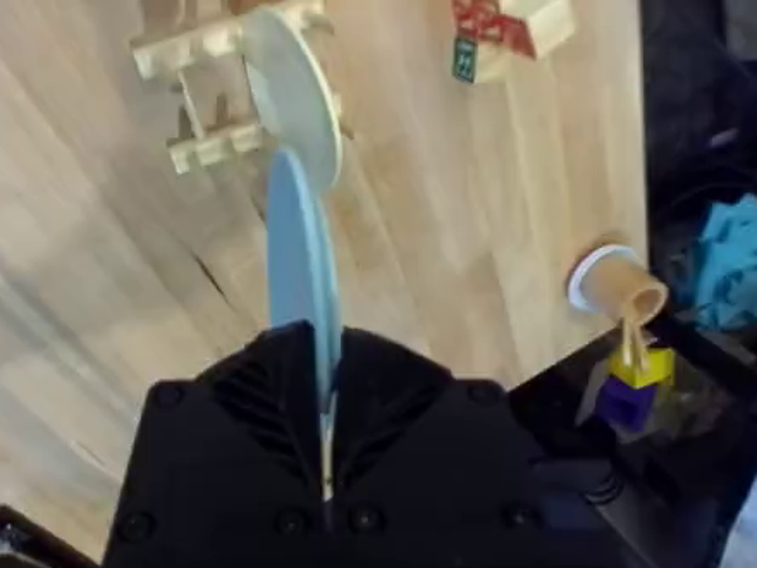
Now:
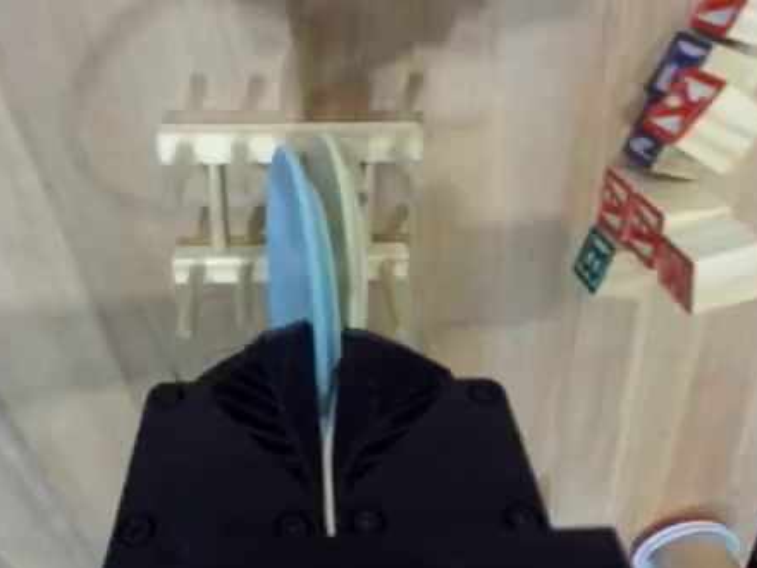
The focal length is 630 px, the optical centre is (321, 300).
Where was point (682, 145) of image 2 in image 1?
out of view
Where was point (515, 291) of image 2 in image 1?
[419, 104]
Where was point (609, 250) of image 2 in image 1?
[472, 46]
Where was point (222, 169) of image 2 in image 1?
[187, 71]
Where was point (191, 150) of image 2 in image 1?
[162, 63]
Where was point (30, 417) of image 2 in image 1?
[92, 333]
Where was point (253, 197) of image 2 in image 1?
[213, 87]
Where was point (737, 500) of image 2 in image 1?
[623, 223]
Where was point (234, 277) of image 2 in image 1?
[220, 154]
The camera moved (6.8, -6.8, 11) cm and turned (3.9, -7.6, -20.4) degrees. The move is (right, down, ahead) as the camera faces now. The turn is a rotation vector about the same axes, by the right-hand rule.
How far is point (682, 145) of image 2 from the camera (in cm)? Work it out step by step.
In image 1: out of view, so can't triangulate
Estimated depth ~ 26.5 cm
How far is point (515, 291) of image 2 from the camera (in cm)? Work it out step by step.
In image 1: (419, 104)
Lens distortion: small
Without the rotation = (419, 104) rotated by (-3.9, 7.6, 20.4) degrees = (560, 205)
Parallax in y = 205 - 291 = -86 px
Pixels from centre = 205 - 300 = -95 px
Depth = (focal length * move down - pixels from centre * move ahead) / parallax = (630 * (-6.8) - (-95) * 11) / (-86) = (-4284 - (-1045)) / (-86) = -3239 / (-86) = 37.7 cm
